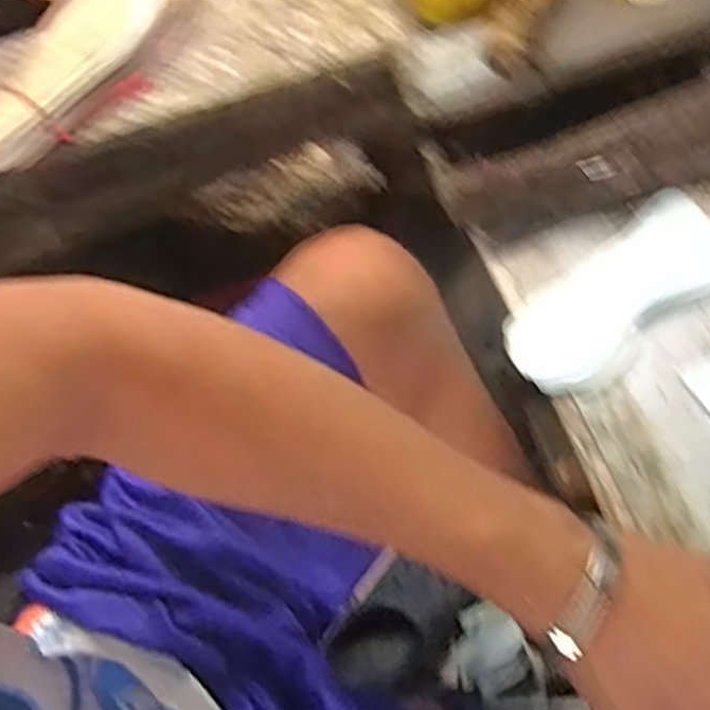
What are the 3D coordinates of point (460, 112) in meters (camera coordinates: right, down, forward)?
(0.095, -0.215, 0.687)

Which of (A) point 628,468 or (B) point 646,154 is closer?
(A) point 628,468

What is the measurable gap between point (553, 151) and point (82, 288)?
48.3 cm

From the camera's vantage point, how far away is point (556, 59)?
0.661m

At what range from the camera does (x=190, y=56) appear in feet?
2.314

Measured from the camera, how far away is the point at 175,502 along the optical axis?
0.527 m

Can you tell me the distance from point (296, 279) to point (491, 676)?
63.9 centimetres

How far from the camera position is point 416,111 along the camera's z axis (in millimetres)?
691

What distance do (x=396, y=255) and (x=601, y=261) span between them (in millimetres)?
255

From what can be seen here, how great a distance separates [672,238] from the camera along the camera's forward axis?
71.3cm

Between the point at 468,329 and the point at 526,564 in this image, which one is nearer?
the point at 526,564

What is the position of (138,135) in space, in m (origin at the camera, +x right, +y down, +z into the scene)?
(-0.182, -0.191, 0.705)

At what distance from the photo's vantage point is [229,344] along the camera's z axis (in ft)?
1.160

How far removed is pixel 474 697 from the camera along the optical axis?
3.214ft

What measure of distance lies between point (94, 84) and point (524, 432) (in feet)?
1.983

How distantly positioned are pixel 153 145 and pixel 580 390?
0.428 meters

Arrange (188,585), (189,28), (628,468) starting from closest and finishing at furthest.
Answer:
(188,585)
(628,468)
(189,28)

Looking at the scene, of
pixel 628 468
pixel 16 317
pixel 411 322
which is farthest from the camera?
pixel 628 468

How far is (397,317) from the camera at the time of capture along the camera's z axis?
57.5 cm

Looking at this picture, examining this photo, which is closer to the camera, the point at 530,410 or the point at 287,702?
the point at 287,702

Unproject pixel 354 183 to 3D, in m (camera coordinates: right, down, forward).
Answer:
(0.002, -0.161, 0.741)

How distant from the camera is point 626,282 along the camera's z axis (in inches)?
27.66

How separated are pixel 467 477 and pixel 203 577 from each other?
9.12 inches
